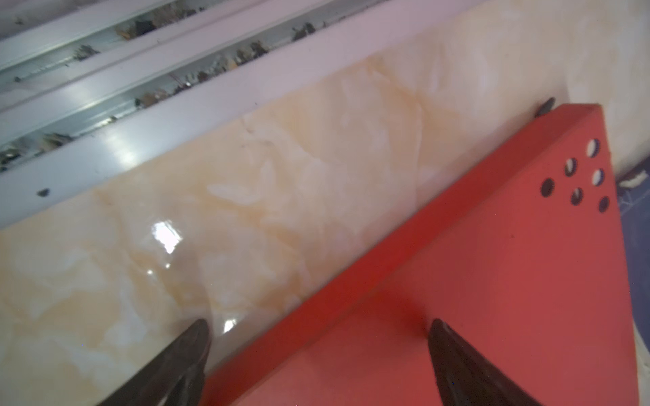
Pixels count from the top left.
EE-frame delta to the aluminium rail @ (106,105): 8 centimetres to the left, 8 centimetres up and 3 centimetres forward
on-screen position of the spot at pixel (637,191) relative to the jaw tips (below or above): above
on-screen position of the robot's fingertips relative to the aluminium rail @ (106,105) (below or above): below
